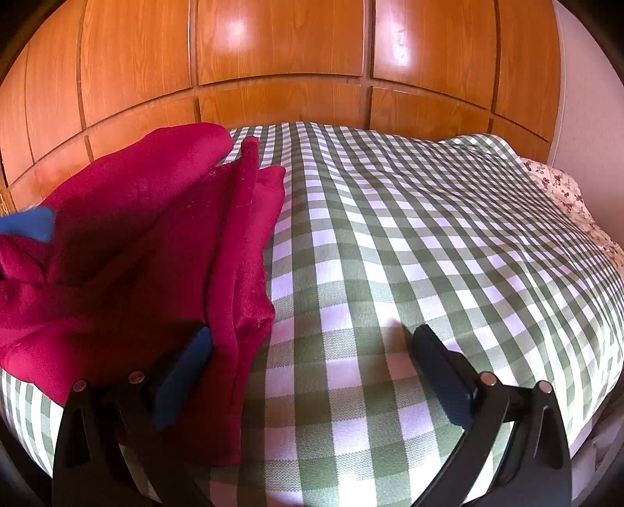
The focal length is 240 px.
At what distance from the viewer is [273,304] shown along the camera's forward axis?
0.421 ft

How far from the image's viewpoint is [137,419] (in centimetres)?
4.3

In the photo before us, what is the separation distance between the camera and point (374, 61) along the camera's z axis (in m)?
0.371

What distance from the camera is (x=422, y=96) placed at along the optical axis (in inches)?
16.66

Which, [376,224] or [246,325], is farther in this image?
[376,224]

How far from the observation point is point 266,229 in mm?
166

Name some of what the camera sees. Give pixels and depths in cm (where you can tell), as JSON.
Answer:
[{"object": "checked cover", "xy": [429, 234], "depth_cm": 17.8}, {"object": "red garment", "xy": [148, 242]}, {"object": "floral sheet", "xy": [566, 195]}]

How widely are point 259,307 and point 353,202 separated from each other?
0.419ft

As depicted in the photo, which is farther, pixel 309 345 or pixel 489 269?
pixel 489 269

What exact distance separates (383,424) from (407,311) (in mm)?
63

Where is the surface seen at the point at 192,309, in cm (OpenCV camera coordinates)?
(-6.0, 2.4, 10.8)

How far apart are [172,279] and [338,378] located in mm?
99

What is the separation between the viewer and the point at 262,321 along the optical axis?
0.120 meters

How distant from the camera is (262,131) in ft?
1.368

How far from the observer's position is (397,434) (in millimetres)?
75

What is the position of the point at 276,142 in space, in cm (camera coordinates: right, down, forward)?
(-5.9, -20.2, 36.6)

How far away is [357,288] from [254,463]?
4.04 inches
